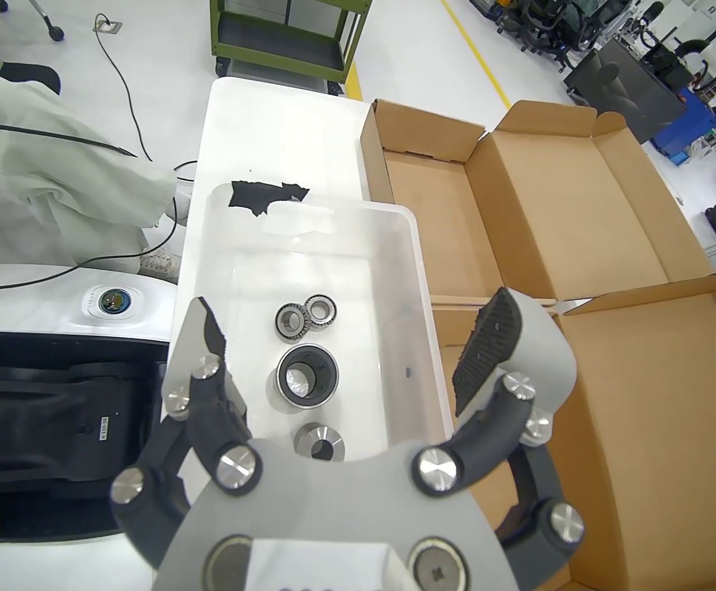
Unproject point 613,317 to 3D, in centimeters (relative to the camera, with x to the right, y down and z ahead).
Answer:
(31.8, 3.8, 29.7)

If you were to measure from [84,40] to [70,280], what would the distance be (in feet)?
5.085

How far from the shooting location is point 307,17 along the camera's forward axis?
131.5 centimetres

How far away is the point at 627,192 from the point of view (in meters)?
0.401

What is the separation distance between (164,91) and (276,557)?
5.311ft

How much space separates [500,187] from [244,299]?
414mm

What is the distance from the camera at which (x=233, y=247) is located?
12.34 inches

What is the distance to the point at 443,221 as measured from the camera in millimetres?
417

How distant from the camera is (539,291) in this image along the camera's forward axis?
35.0cm

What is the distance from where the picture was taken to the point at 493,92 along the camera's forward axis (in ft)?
7.207

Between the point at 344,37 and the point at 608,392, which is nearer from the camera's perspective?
the point at 608,392

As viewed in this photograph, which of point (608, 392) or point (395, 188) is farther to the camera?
point (395, 188)

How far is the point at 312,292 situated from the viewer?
12.54 inches

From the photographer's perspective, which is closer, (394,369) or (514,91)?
(394,369)

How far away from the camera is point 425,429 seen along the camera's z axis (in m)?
0.222

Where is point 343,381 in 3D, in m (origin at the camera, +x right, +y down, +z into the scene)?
(-0.005, 0.104, 0.288)

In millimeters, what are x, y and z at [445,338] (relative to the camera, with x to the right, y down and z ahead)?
(116, 64, 317)

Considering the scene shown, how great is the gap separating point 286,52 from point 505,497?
174.1 centimetres

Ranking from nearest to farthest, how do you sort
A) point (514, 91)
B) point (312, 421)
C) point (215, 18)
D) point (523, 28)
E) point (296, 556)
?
point (296, 556)
point (312, 421)
point (215, 18)
point (514, 91)
point (523, 28)

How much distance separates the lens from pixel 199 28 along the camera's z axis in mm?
1365

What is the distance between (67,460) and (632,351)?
847 millimetres

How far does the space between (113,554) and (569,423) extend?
2.239ft

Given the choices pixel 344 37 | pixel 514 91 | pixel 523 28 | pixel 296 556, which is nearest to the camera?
pixel 296 556
